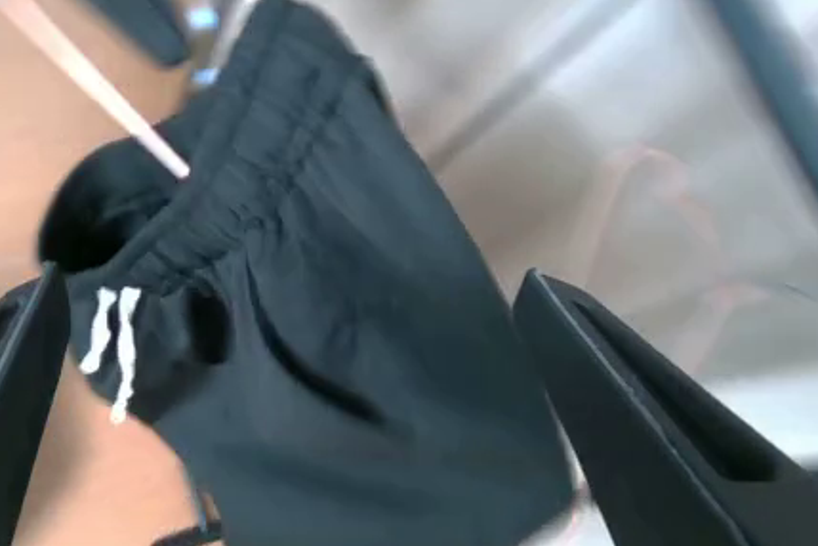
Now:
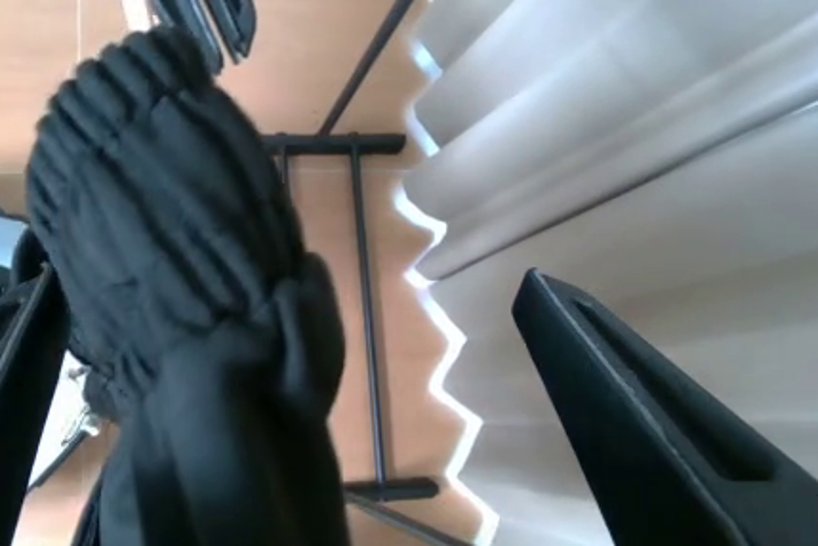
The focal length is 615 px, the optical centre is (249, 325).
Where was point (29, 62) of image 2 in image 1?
out of view
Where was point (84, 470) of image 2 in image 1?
out of view
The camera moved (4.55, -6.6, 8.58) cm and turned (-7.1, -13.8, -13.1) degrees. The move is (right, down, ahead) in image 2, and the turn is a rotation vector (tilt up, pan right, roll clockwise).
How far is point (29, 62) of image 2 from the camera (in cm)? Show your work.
In image 1: out of view, so can't triangulate
Depth by eye ≈ 129.6 cm
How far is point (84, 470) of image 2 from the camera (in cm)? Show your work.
In image 1: out of view, so can't triangulate
Depth by eye ≈ 123.5 cm
